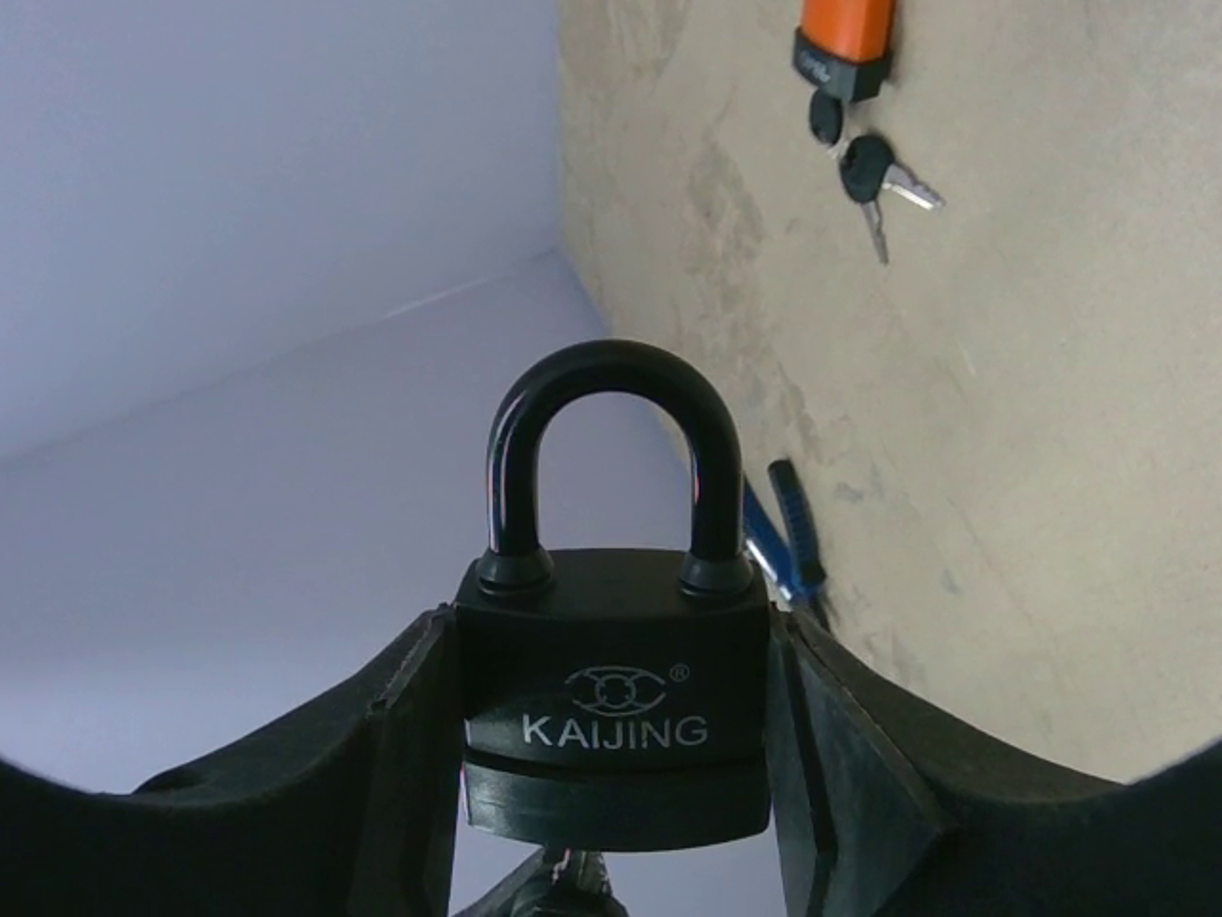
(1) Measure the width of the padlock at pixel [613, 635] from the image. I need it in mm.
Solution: Approximately 52 mm
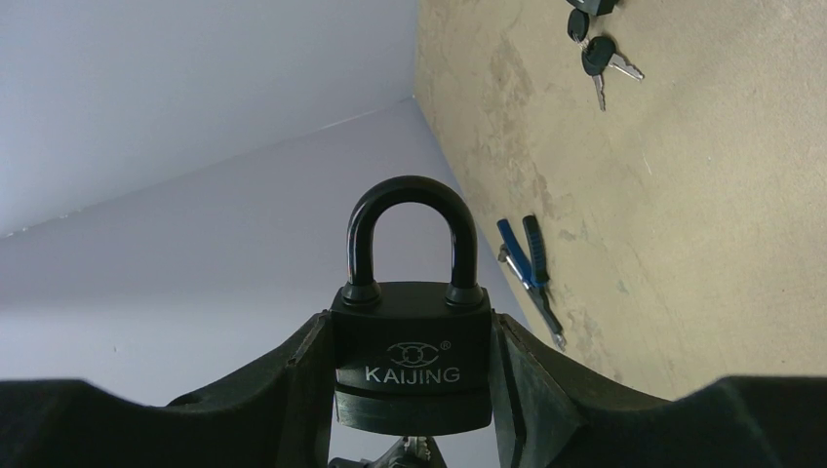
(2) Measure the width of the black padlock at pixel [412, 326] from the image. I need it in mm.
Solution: Approximately 52 mm
